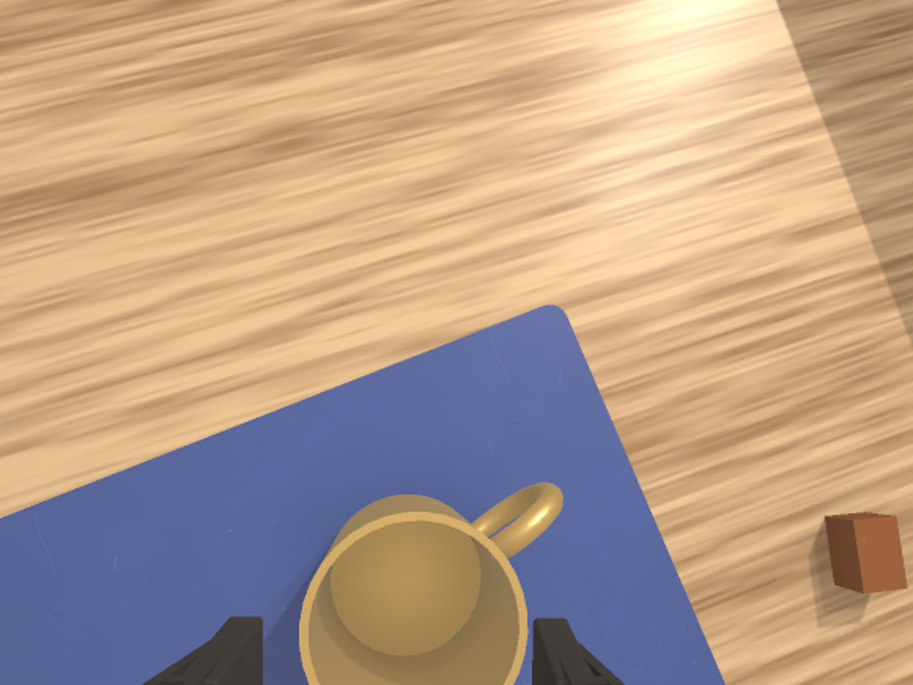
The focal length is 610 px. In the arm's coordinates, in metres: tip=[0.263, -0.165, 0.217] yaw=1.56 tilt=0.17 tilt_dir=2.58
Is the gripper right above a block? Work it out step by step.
Block: at (866, 551)
Spot straight below the gripper: (391, 554)
Error right in the image ≈ 0.233 m
Error up in the image ≈ 0.001 m
Image right, in the arm's axes = (cos(yaw), sin(yaw)) = (cos(1.56), sin(1.56)) = (0.011, 1.000)
Image up, in the arm's axes = (-sin(yaw), cos(yaw)) = (-1.000, 0.011)
Move = error right × image right + error up × image up = 0.233 × (0.011, 1.000) + 0.001 × (-1.000, 0.011) = (0.002, 0.233) m
Target = tip + move = (0.263, -0.165) + (0.002, 0.233) = (0.265, 0.068) m
Length of the move = √(0.002² + 0.233²) = 0.233 m
Lined up (within 0.02 m)? 0.233 ≥ 0.02, so no
